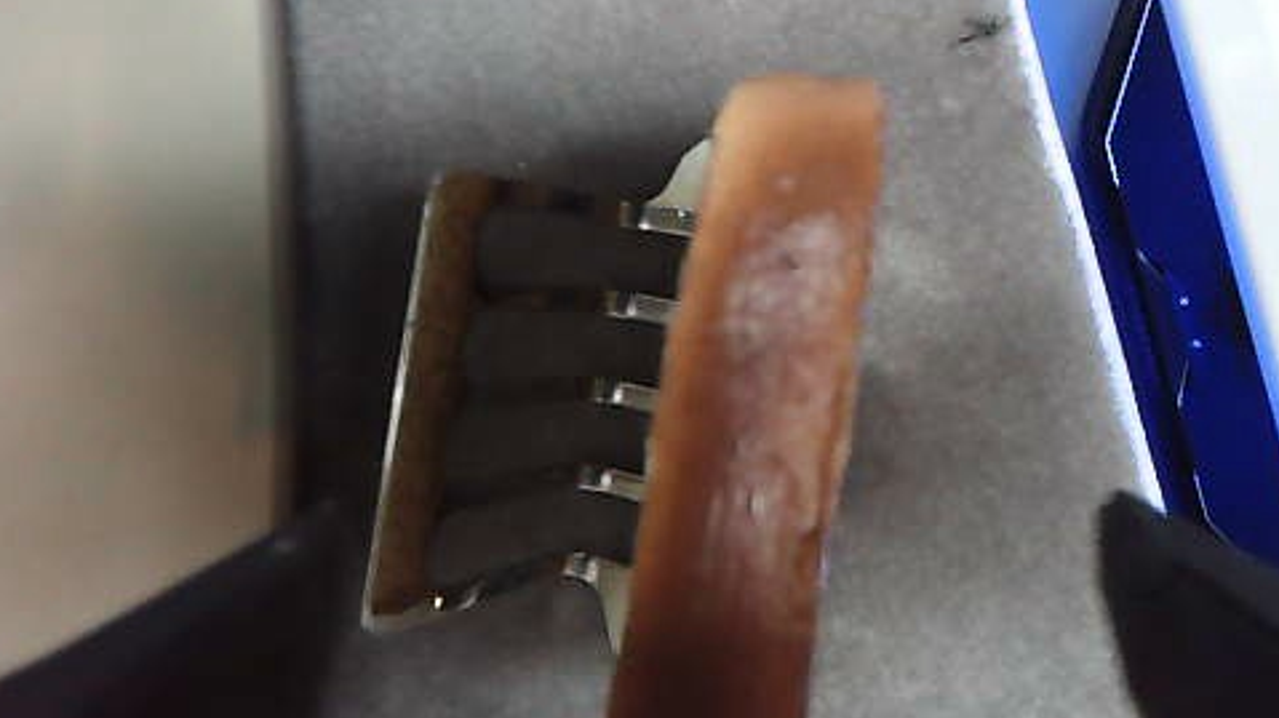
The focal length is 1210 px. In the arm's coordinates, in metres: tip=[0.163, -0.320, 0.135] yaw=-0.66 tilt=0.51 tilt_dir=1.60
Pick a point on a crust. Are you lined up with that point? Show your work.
Crust: pixel (743, 505)
Going straight down, the gripper lands at: (732, 584)
Error right in the picture ≈ 0.007 m
Error up in the picture ≈ 0.011 m
Picture right, in the arm's axes = (cos(yaw), sin(yaw)) = (cos(-0.66), sin(-0.66)) = (0.790, -0.613)
Picture up, in the arm's axes = (-sin(yaw), cos(yaw)) = (0.613, 0.790)
Move = error right × picture right + error up × picture up = 0.007 × (0.790, -0.613) + 0.011 × (0.613, 0.790) = (0.012, 0.004) m
Goal = tip + move = (0.163, -0.320) + (0.012, 0.004) = (0.175, -0.316) m
Length of the move = √(0.012² + 0.004²) = 0.013 m
Lined up (within 0.02 m)? 0.013 < 0.02, so yes
